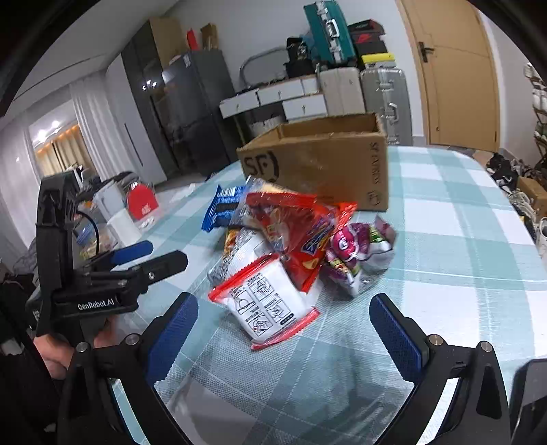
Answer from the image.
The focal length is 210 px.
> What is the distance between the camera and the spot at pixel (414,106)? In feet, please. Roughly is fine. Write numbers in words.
six feet
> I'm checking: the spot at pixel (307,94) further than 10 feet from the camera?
no
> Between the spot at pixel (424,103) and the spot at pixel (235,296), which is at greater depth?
the spot at pixel (424,103)
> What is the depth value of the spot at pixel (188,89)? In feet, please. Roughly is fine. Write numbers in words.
six feet
